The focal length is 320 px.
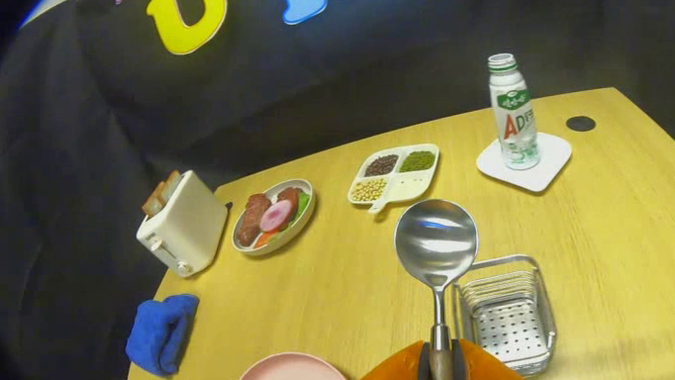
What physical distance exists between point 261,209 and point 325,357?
41.5 cm

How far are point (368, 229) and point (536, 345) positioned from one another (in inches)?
12.95

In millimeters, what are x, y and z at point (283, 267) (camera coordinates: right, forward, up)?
(-98, 541, -147)

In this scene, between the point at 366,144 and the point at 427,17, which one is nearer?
the point at 427,17

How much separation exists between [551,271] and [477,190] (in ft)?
0.66

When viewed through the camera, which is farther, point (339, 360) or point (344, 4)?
point (344, 4)

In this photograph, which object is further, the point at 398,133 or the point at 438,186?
the point at 398,133

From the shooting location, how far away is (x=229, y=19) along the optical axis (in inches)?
27.66

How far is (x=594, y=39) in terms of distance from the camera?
18.37 inches

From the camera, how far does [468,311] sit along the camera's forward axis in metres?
0.27

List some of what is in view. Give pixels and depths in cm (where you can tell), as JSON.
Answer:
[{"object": "bottle", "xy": [513, 113], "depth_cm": 38.4}, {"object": "blue cloth", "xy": [162, 332]}, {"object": "spoon", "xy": [436, 243], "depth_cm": 14.5}, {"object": "white square coaster", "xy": [544, 168], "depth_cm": 40.4}, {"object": "wire cutlery holder", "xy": [507, 313]}, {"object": "cream toaster", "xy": [181, 225], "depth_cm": 63.4}]

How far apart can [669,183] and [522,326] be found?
31.7cm

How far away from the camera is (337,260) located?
486 mm

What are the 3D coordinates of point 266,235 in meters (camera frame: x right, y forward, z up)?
(-0.141, 0.621, -0.095)

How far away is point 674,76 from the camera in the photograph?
1.332ft

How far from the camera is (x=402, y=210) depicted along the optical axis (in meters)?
0.51

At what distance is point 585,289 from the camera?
0.24 metres

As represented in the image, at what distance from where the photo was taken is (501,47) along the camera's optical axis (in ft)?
1.86
